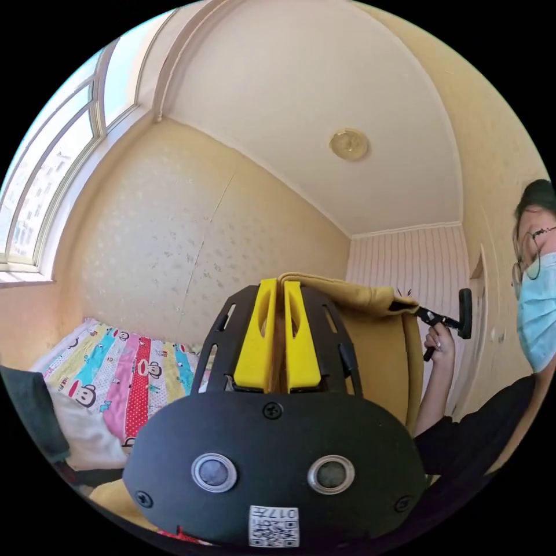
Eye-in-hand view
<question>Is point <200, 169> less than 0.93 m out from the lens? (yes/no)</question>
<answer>No</answer>
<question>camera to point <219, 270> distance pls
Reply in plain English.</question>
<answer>The estimated depth of point <219, 270> from the camera is 1.70 m.</answer>
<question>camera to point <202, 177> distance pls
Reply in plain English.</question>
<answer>The camera is separated from point <202, 177> by 1.48 m.</answer>
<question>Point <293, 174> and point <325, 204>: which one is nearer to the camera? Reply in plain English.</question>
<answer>Between point <293, 174> and point <325, 204>, the one closer to the camera is point <293, 174>.</answer>
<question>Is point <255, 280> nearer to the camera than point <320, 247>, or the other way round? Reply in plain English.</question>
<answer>Looking at point <320, 247> and point <255, 280>, the camera sits closer to point <255, 280>.</answer>
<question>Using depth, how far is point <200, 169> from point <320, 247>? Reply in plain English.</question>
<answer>A string stretched from point <200, 169> to point <320, 247> would measure 2.11 m.</answer>
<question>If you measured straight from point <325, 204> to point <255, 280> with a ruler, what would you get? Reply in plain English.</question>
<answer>As the crow flies, point <325, 204> to point <255, 280> is 1.82 m.</answer>
